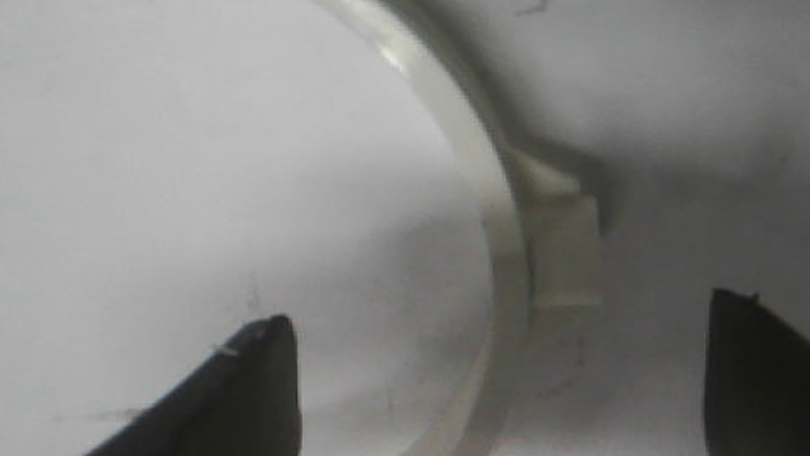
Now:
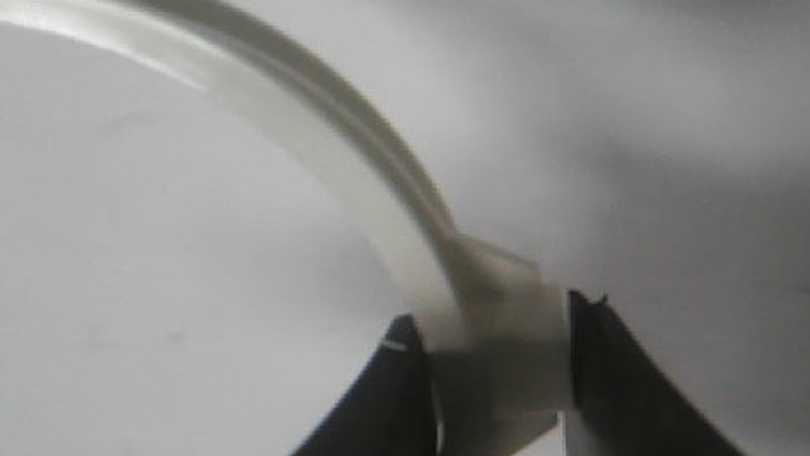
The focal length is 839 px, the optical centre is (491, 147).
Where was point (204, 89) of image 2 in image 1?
moved
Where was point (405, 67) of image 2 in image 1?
out of view
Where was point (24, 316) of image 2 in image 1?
out of view
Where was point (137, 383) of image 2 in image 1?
out of view
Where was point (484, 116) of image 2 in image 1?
out of view
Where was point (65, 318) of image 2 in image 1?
out of view
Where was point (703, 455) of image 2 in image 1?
on the gripper
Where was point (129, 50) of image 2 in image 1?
moved
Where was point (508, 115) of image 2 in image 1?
out of view
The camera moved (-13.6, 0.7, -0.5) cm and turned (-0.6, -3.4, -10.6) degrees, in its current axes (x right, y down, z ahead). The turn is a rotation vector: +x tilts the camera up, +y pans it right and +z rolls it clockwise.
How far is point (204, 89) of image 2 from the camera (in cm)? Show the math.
Same point in image 1: it moved, so can't triangulate
Depth ~ 10.2 cm
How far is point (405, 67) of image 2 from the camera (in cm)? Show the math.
Same point in image 1: out of view, so can't triangulate
Depth ~ 17.4 cm
